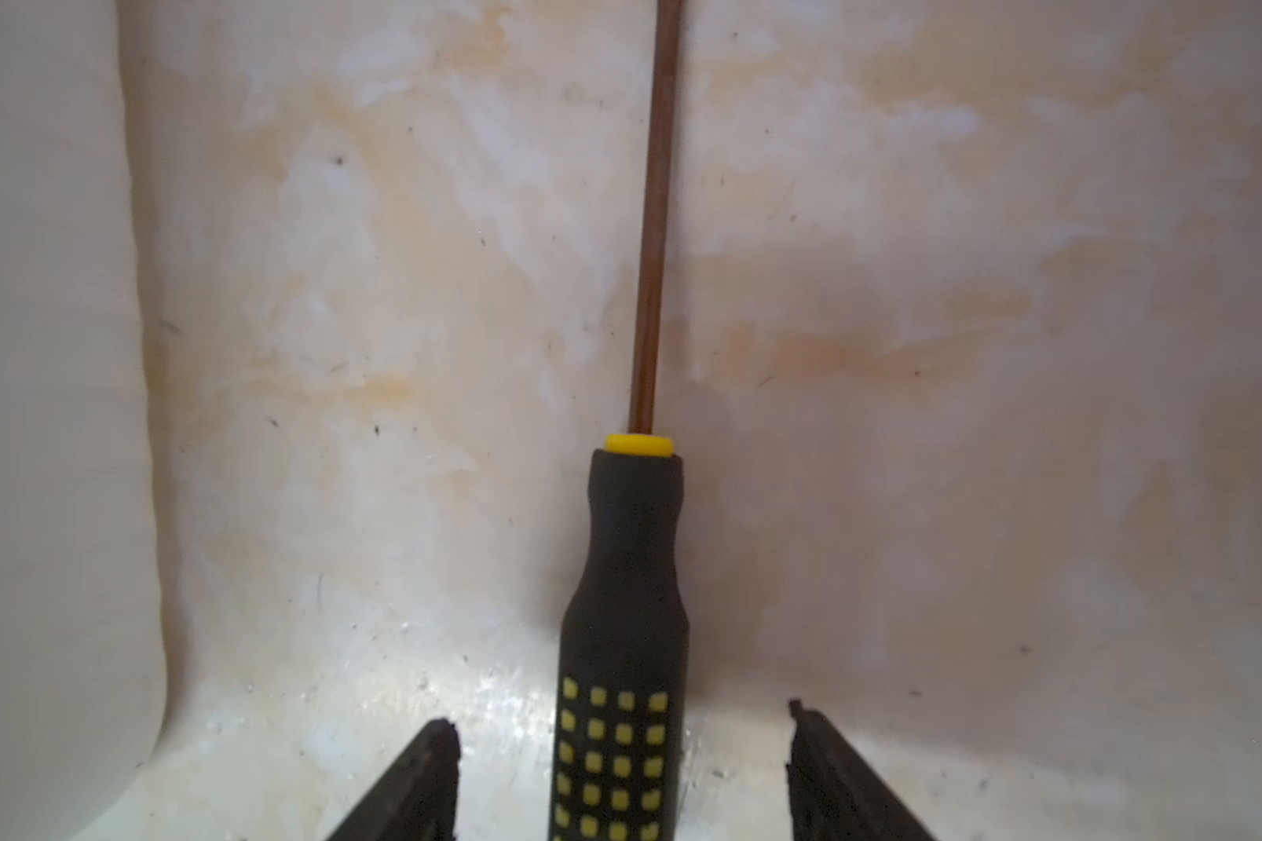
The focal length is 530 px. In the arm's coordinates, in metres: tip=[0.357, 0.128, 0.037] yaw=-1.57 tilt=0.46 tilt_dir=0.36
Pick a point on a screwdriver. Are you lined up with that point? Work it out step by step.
Screwdriver: at (621, 672)
Going straight down, the gripper lands at: (613, 768)
Offset right in the picture ≈ 0.002 m
Offset up in the picture ≈ 0.018 m
Picture right, in the arm's axes = (cos(yaw), sin(yaw)) = (cos(-1.57), sin(-1.57)) = (0.001, -1.000)
Picture up, in the arm's axes = (-sin(yaw), cos(yaw)) = (1.000, 0.001)
Move = offset right · picture right + offset up · picture up = 0.002 · (0.001, -1.000) + 0.018 · (1.000, 0.001) = (0.018, -0.002) m
Target = tip + move = (0.357, 0.128) + (0.018, -0.002) = (0.375, 0.126) m
Length of the move = √(0.018² + (-0.002)²) = 0.018 m
Lined up (within 0.02 m)? 0.018 < 0.02, so yes
